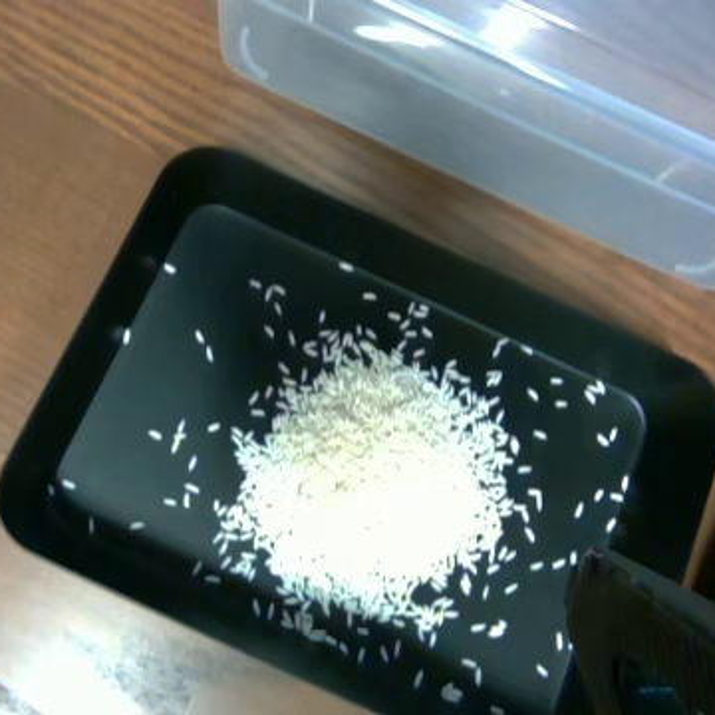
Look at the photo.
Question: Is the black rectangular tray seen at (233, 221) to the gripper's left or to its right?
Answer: left

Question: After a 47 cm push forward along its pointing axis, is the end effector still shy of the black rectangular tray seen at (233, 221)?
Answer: Nope

